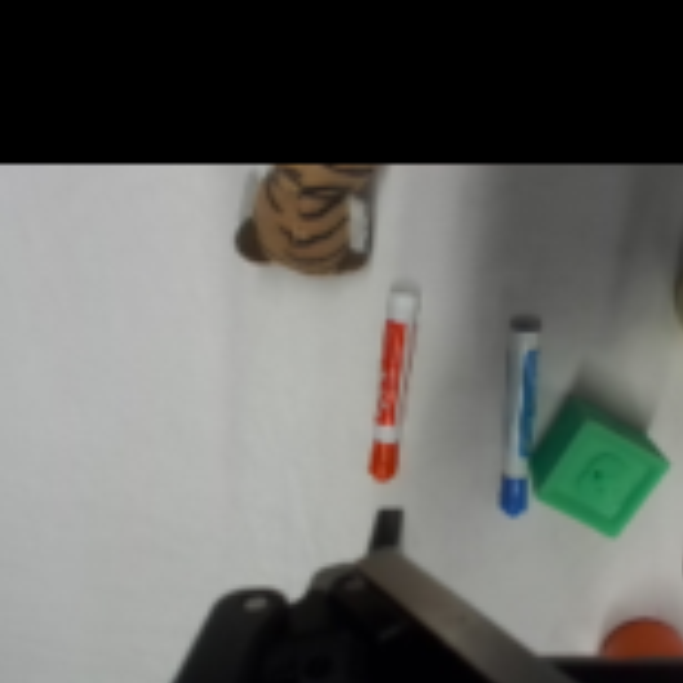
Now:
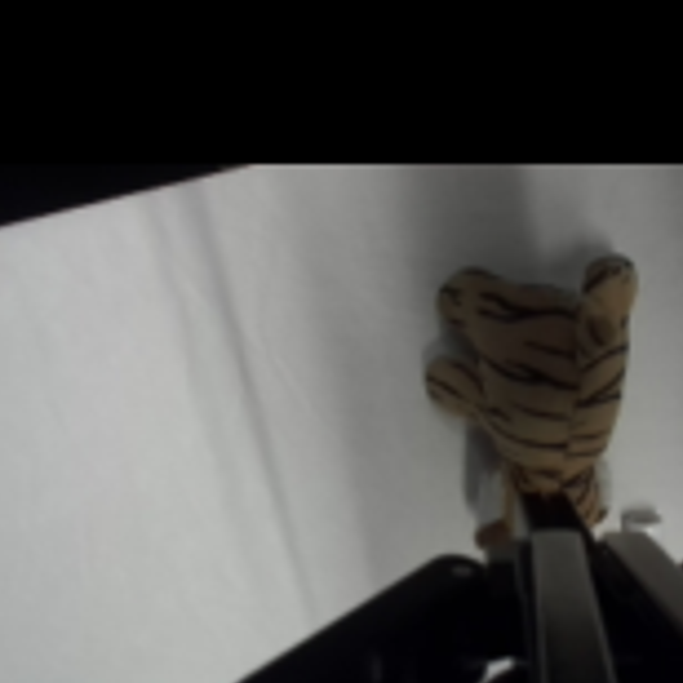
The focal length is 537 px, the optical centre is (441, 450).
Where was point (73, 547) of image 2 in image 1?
out of view
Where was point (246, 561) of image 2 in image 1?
[47, 223]
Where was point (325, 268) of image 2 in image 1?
out of view
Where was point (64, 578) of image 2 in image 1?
out of view
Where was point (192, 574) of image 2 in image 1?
out of view
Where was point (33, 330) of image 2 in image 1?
out of view
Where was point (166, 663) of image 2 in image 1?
out of view
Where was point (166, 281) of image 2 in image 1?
out of view
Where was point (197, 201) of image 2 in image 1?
out of view
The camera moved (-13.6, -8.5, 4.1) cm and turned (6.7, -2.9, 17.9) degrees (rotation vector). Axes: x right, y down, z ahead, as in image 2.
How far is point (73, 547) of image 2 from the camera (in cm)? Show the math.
In image 1: out of view, so can't triangulate
Depth by eye ≈ 30.7 cm
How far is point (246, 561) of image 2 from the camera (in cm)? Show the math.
In image 1: (47, 223)
Lens distortion: small
Corrected for the turn = (47, 223) rotated by (-6.7, 2.9, -17.9) degrees = (60, 417)
Shift in x = 60 - 246 = -186 px
Pixels from centre = 60 - 441 = -381 px
Depth = (focal length · move right - pixels from centre · move ahead) / shift = (537 · (-13.6) - (-381) · 4.1) / (-186) = (-7303.2 - (-1562.1)) / (-186) = -5741.1 / (-186) = 30.9 cm
